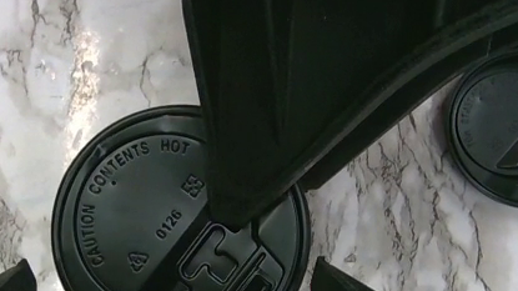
Please report the distance between the lens and the black plastic lid at (180,287). Reply in plain English.
The black plastic lid at (180,287) is at a depth of 7 inches.
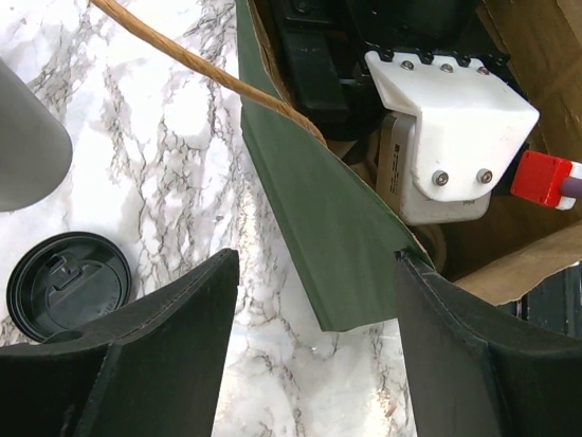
Please report the distance between the lens and the bag at (542,12). Reply in plain English.
The bag at (542,12) is at a depth of 8 inches.
